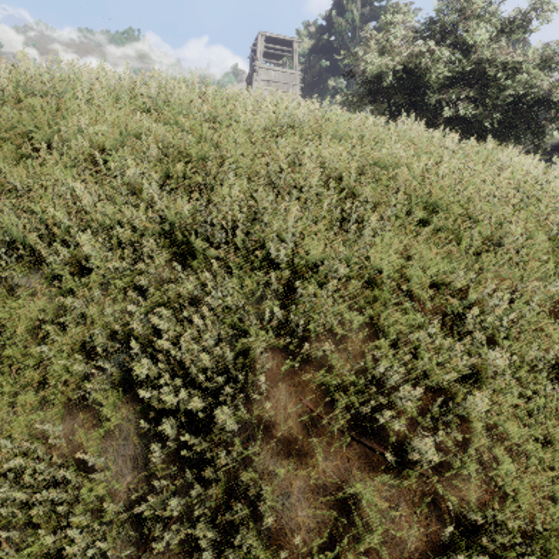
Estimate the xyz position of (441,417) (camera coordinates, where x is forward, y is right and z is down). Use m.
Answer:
(1.74, 0.61, 0.52)

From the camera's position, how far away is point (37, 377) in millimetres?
1864

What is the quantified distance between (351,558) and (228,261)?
4.06ft

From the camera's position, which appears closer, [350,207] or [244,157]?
[350,207]

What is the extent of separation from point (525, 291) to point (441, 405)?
2.22ft

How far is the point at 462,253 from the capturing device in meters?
2.02

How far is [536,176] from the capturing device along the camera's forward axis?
2.65m

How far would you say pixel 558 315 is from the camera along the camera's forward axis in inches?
76.4

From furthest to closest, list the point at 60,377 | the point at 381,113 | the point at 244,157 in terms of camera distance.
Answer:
the point at 381,113 > the point at 244,157 > the point at 60,377

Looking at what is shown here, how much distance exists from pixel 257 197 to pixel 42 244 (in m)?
0.99

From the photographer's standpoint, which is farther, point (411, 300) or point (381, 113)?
point (381, 113)

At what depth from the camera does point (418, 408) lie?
1.80m

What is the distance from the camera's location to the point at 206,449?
66.8 inches

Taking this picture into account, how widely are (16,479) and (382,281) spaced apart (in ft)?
5.36

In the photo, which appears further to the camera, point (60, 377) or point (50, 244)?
point (50, 244)

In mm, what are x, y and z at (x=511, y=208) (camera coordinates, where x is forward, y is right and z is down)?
(2282, 1173, -361)

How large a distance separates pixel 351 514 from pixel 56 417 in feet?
3.84

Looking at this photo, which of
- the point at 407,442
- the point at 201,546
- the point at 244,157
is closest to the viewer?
the point at 201,546

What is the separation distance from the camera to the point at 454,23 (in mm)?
11868

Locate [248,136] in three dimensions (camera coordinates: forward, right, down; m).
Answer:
(2.82, -0.19, -0.90)

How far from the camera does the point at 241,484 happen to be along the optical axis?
164 centimetres

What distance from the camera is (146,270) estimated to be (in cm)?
198

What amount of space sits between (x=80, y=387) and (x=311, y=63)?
1774 inches
